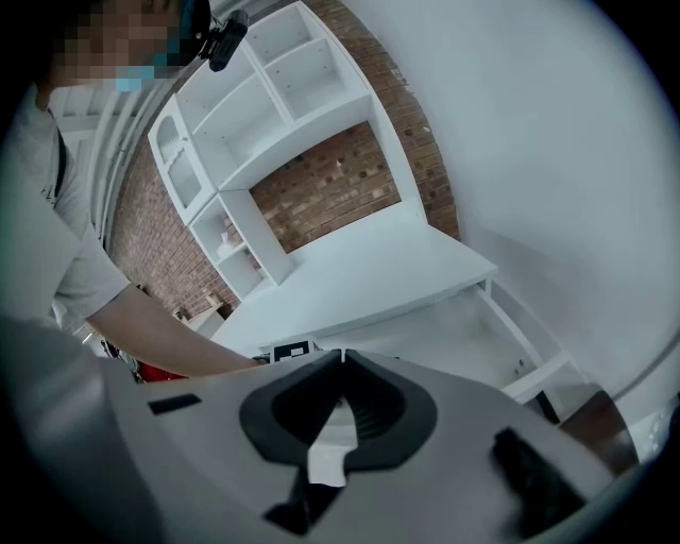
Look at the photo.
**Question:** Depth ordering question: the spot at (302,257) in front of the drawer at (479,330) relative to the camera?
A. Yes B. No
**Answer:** B. No

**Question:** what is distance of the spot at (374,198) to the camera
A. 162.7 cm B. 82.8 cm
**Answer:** B. 82.8 cm

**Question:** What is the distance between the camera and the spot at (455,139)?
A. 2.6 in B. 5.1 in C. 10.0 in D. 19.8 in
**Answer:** D. 19.8 in

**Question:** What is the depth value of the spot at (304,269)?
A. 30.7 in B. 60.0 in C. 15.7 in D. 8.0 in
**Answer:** A. 30.7 in

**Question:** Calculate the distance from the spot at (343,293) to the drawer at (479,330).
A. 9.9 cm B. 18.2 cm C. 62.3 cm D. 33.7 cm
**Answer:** D. 33.7 cm

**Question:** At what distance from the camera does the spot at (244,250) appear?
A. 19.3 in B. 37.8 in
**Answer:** B. 37.8 in

